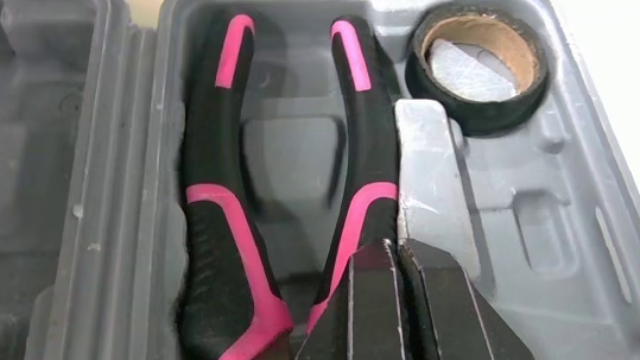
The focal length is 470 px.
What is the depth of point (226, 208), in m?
0.10
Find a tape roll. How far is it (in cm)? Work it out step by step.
Location: (482, 115)
Opposite edges: (420, 23), (535, 109)
Size in the image = sqrt((535 - 420)^2 + (109 - 23)^2) = 144 px
Actual size: about 3.9 cm
Depth = focal length * actual size / size in the image = 470 * 3.9 / 144 = 12.7 cm
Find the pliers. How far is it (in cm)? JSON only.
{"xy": [225, 216], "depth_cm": 10.2}
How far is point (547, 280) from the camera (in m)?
0.11
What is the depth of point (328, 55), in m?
0.14
